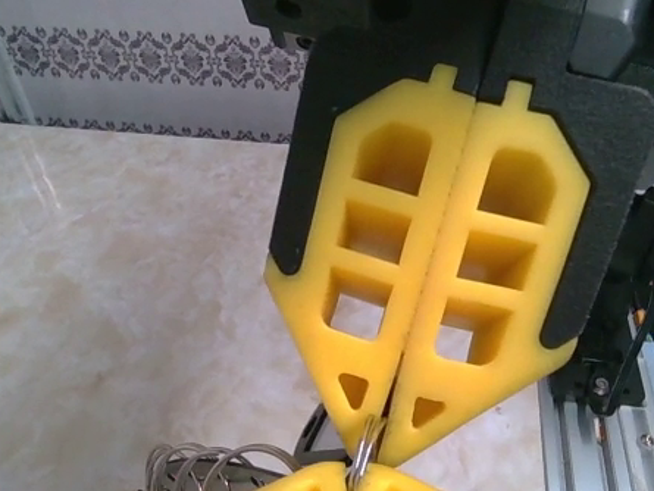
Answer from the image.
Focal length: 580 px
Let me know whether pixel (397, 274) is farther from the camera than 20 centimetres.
no

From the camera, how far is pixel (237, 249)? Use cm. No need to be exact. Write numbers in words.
sixty centimetres

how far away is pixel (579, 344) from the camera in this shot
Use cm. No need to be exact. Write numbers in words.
forty-seven centimetres

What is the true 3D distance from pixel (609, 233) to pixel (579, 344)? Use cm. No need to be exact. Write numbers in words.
forty-two centimetres

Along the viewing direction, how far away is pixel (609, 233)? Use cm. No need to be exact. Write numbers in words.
nine centimetres

